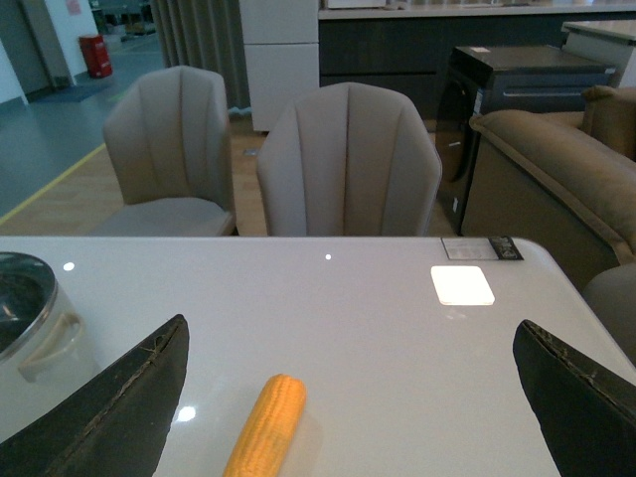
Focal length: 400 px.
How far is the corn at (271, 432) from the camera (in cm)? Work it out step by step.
Real size ≈ 4.7 cm
Endpoints: (247, 422), (291, 440)
Size in the image = sqrt((291 - 247)^2 + (440 - 422)^2) = 48 px
Distance = focal length * real size / size in the image = 400 * 4.7 / 48 = 39.2 cm
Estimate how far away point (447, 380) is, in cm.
50.1
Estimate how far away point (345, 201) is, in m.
1.06
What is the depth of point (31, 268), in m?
0.45
